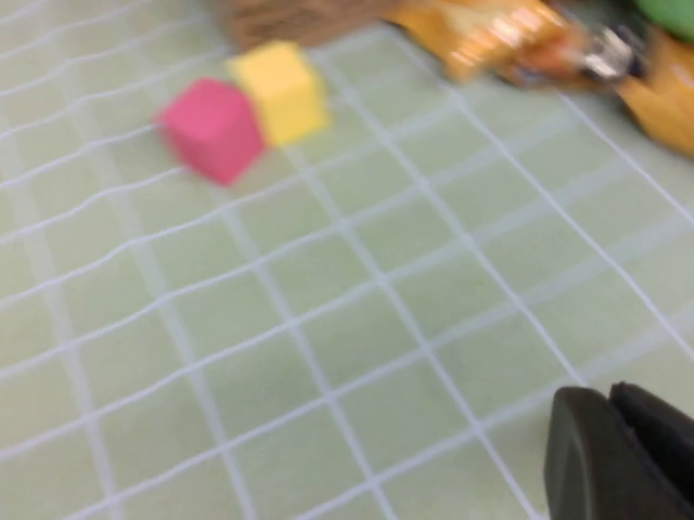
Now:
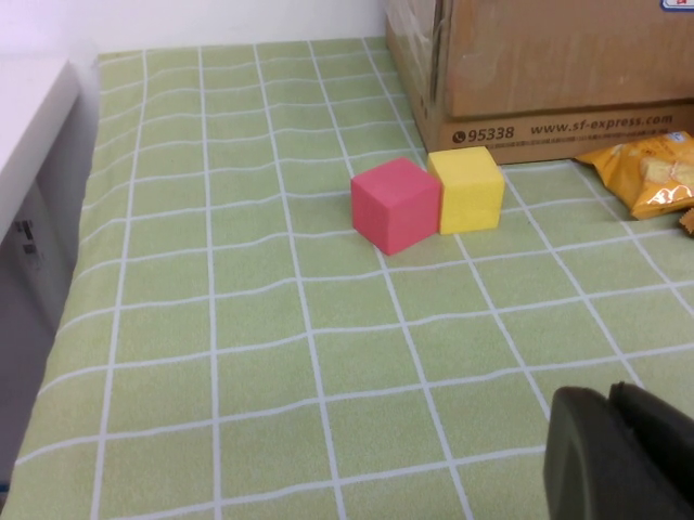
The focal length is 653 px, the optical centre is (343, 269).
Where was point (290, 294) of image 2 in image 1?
[133, 258]
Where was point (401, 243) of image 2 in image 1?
[235, 170]
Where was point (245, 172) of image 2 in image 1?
[46, 123]
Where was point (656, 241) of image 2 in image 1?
[481, 101]
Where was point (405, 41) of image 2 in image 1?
out of view
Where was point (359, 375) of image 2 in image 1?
[224, 329]
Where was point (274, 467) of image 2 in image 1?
[163, 450]
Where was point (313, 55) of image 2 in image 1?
out of view
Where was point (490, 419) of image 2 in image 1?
[357, 338]
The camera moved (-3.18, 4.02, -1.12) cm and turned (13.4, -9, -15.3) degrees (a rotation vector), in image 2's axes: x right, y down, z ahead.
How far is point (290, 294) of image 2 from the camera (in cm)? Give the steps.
Same point in image 1: (133, 258)
Lens distortion: small
Without the rotation = (133, 258) rotated by (-13.4, 9, 15.3) degrees = (229, 368)
Parallax in y = 368 - 294 = 74 px
Pixels from centre = 368 - 269 = 99 px
Depth = (focal length * move down - pixels from centre * move ahead) / parallax = (653 * 4.02 - 99 * (-1.12)) / 74 = (2625.06 - (-110.88)) / 74 = 2735.94 / 74 = 37.0 cm
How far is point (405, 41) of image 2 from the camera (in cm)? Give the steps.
Same point in image 1: out of view, so can't triangulate
Estimated depth ≈ 50.5 cm
